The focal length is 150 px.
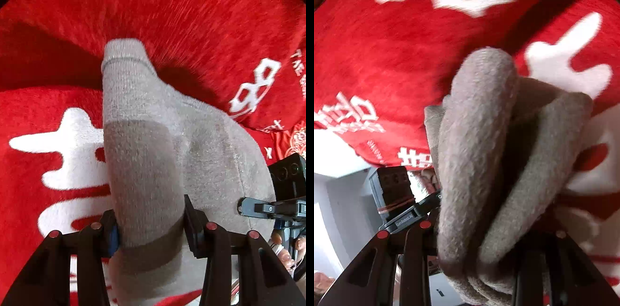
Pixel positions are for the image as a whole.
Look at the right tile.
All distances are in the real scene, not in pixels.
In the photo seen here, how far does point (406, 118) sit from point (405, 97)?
3.10 inches

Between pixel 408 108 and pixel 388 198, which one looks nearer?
pixel 388 198

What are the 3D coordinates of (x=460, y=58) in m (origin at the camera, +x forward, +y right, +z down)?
(0.170, -0.010, -0.131)

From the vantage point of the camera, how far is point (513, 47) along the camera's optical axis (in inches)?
5.98

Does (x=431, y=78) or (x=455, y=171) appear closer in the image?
(x=455, y=171)

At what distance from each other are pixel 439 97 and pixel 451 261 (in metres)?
0.251

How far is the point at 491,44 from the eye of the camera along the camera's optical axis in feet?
0.486

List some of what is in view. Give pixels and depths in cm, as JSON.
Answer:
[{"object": "blanket", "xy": [380, 59], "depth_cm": 15.1}]

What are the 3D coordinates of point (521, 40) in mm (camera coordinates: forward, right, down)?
(138, 68, -148)

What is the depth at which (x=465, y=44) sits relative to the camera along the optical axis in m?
0.147

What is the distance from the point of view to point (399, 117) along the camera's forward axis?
31.0cm

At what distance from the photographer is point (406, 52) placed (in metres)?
0.149

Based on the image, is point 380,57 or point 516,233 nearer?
point 516,233

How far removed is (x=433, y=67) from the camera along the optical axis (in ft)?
0.596

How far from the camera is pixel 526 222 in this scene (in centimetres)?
5.5

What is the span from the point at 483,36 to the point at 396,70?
13.4 cm

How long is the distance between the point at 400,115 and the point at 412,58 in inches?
6.56

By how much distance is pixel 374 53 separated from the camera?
0.139 metres
